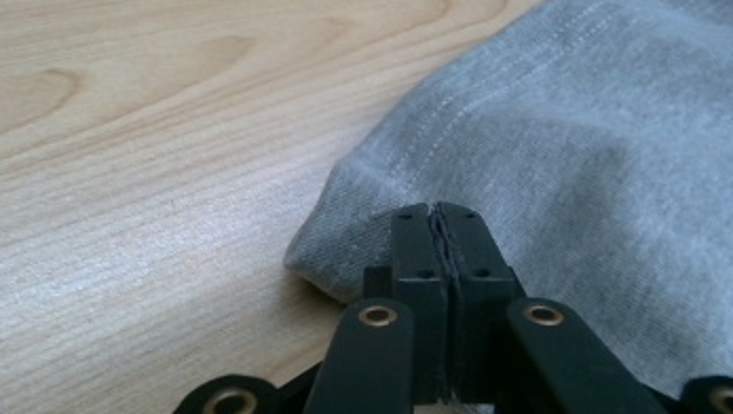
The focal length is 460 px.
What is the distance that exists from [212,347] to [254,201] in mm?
40

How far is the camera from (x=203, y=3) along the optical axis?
151 mm

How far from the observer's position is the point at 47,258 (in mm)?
109

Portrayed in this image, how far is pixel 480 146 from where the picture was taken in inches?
4.91

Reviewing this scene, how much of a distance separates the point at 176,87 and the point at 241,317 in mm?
70

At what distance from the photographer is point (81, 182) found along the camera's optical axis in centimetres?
11.8

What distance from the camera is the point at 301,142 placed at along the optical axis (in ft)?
0.46

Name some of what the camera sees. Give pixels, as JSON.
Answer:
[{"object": "grey garment", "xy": [613, 161]}]

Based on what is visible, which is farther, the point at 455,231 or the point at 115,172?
the point at 115,172

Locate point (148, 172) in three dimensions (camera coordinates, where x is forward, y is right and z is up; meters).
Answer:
(0.124, -0.058, 0.009)

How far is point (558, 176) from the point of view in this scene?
0.12 metres

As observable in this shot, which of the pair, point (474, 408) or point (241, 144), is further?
point (241, 144)

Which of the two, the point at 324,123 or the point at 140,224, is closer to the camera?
the point at 140,224

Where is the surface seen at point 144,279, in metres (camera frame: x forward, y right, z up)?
(0.112, -0.054, -0.018)

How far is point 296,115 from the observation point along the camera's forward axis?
0.469 feet

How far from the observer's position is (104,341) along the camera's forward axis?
0.10m

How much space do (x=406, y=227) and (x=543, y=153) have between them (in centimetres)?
6.1

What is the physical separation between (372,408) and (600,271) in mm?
73
